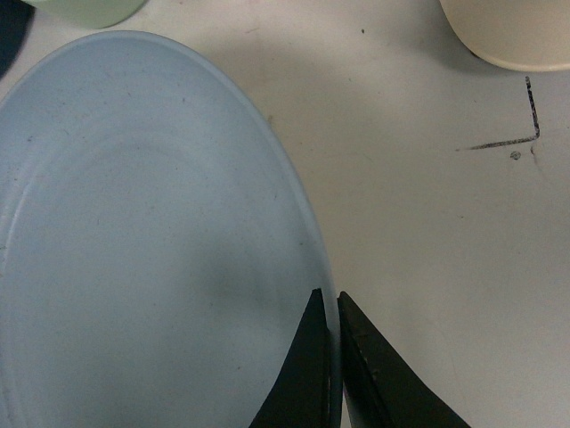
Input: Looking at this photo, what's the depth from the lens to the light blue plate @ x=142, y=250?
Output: About 14.3 cm.
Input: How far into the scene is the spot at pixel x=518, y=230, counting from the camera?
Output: About 17.2 cm.
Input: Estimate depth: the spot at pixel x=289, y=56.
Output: About 22.0 cm.
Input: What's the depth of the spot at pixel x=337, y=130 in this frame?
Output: About 20.4 cm.
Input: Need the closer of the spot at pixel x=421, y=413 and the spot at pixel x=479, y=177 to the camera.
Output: The spot at pixel x=421, y=413.
